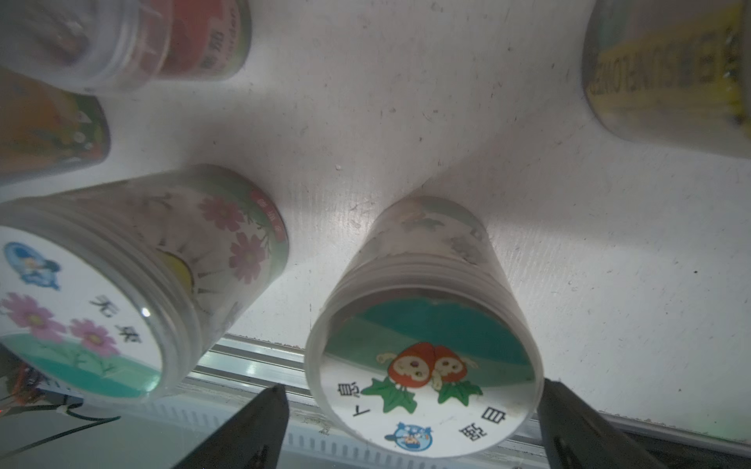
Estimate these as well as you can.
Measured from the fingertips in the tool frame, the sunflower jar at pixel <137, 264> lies 9cm to the left, 4cm up and 2cm forward.
